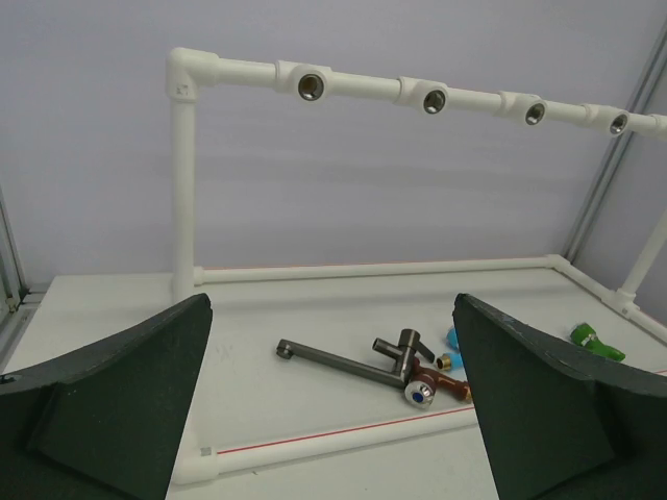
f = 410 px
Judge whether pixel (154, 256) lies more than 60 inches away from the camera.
Nope
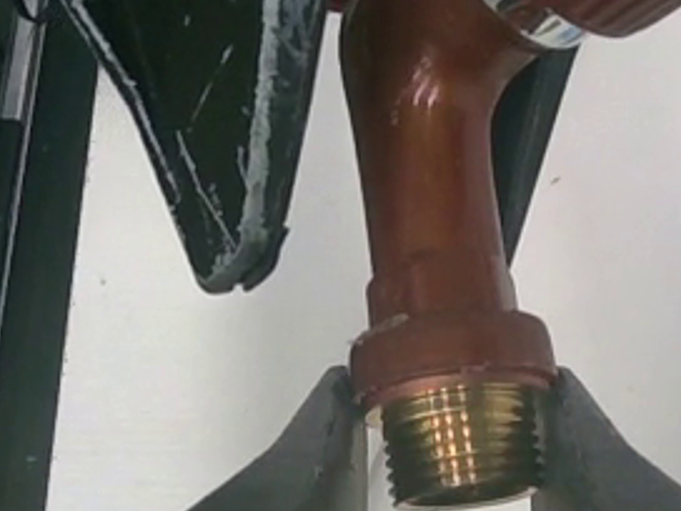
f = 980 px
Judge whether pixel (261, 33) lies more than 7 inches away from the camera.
Nope
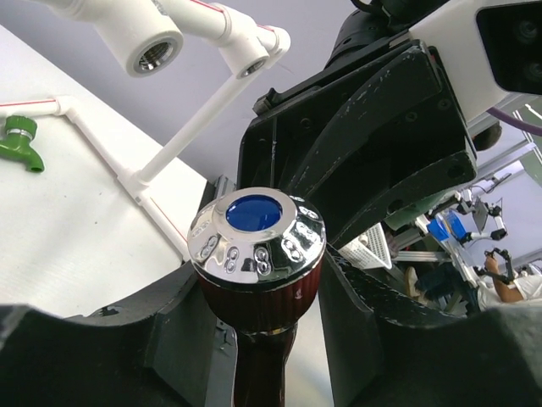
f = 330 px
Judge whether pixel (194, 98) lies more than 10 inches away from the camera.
Yep
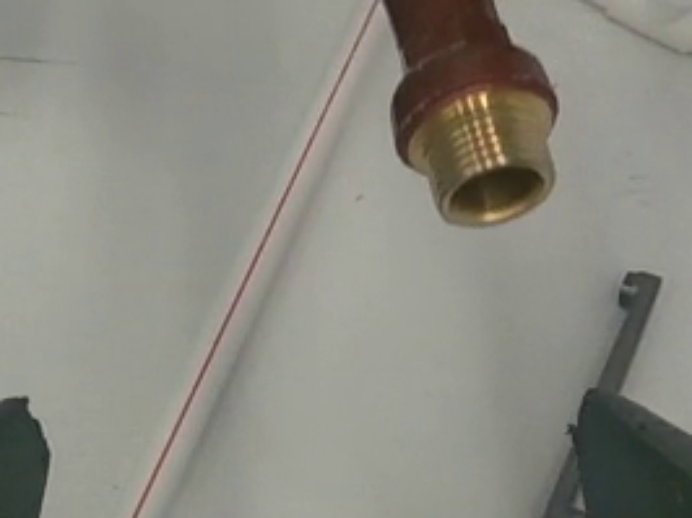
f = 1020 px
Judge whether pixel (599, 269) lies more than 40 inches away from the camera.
Nope
